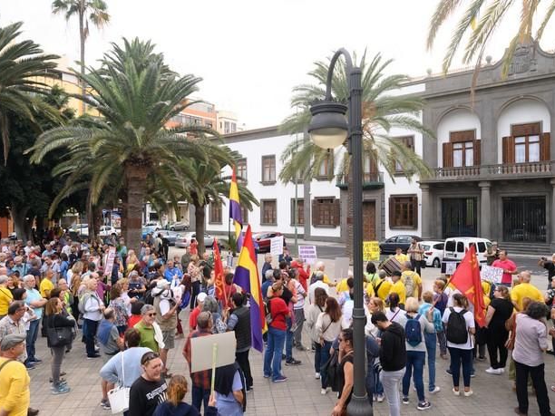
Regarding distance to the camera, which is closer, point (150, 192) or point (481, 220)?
point (150, 192)

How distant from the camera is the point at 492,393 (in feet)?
23.7

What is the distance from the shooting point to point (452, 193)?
105ft

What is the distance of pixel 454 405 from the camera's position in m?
6.78

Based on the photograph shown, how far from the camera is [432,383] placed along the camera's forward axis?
7.24 meters

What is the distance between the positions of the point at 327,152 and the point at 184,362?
42.3ft

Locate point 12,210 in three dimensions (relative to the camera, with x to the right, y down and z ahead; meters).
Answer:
(-14.69, 0.15, 24.97)

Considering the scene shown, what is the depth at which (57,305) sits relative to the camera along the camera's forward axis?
284 inches

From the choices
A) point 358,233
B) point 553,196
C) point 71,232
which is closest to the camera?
point 358,233

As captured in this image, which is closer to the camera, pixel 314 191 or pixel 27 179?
pixel 27 179

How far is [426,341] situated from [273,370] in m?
2.56

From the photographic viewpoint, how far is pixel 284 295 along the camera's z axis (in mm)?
7925

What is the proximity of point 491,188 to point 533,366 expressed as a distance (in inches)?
1052

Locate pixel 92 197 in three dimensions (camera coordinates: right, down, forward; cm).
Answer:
(-615, -36, 1507)

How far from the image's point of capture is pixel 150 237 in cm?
2452

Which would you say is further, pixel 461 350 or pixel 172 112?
pixel 172 112

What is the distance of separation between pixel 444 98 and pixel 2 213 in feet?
97.0

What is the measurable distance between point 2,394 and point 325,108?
4274mm

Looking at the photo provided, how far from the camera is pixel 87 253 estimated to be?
48.7 ft

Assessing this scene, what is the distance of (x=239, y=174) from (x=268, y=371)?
38028 millimetres

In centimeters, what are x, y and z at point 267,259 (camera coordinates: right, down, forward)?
(-26, 139, 1223)

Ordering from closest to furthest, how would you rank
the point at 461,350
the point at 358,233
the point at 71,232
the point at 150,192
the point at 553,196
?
the point at 358,233 → the point at 461,350 → the point at 150,192 → the point at 553,196 → the point at 71,232

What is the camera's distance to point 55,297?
7.42 meters
